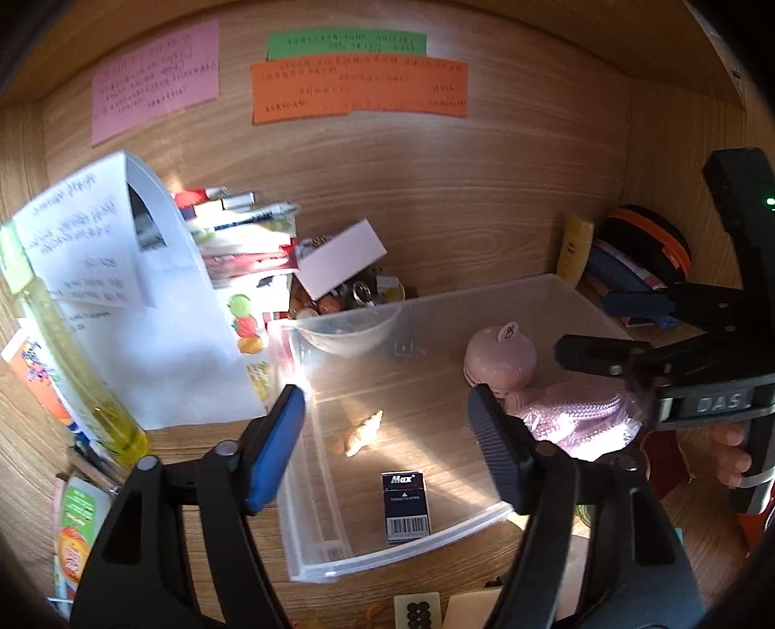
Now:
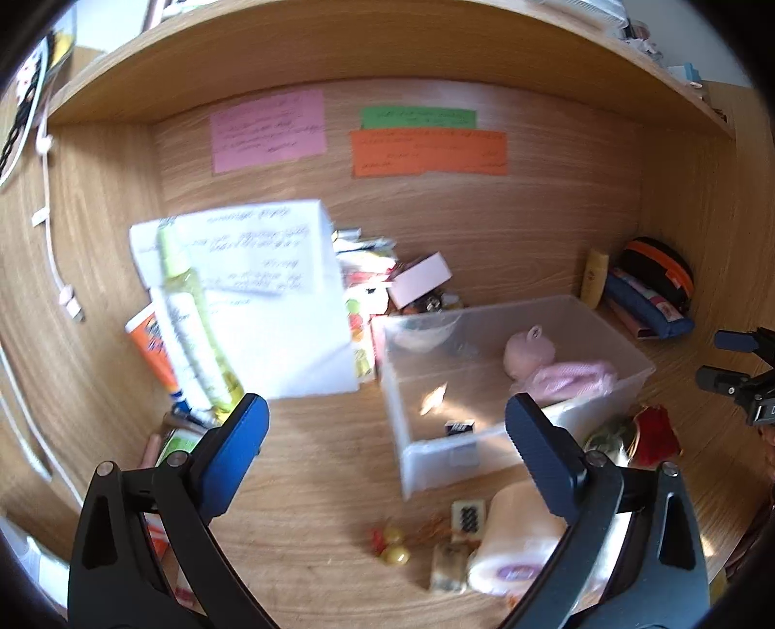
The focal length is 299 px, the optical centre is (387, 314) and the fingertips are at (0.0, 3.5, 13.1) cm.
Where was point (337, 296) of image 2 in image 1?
[208, 295]
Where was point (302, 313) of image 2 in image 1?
[169, 323]
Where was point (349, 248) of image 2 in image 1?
[233, 221]
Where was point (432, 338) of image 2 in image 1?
[361, 341]
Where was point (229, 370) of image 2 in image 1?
[108, 402]
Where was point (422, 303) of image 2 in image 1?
[347, 291]
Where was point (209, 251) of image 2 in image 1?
[43, 253]
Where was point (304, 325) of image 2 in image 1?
[176, 340]
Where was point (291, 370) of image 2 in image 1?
[177, 396]
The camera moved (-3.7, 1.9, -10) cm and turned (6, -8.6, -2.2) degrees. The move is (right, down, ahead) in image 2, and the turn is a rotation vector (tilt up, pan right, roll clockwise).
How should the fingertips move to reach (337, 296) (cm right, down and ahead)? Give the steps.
Same point in image 1: (208, 295)
Lens distortion: too large to triangulate
Depth by eye ≈ 26.8 cm
Right of the camera = (x - centre x) * depth / focal length = (337 - 387) * 26.8 / 299 = -4.5 cm
Down from the camera = (y - centre y) * depth / focal length = (296 - 314) * 26.8 / 299 = -1.6 cm
From the fingertips = (right, down, depth) - fingertips = (-4.5, -1.6, 26.8) - (0.0, 3.5, 13.1) = (-4.5, -5.1, 13.7) cm
Would the fingertips close on that exact spot? no
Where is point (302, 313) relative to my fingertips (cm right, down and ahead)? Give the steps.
Same point in image 1: (169, 323)
Lens distortion: too large to triangulate
Depth by eye ≈ 27.3 cm
Right of the camera = (x - centre x) * depth / focal length = (302 - 387) * 27.3 / 299 = -7.8 cm
Down from the camera = (y - centre y) * depth / focal length = (313 - 314) * 27.3 / 299 = -0.1 cm
From the fingertips = (right, down, depth) - fingertips = (-7.8, -0.1, 27.3) - (0.0, 3.5, 13.1) = (-7.8, -3.6, 14.2) cm
Would the fingertips close on that exact spot? no
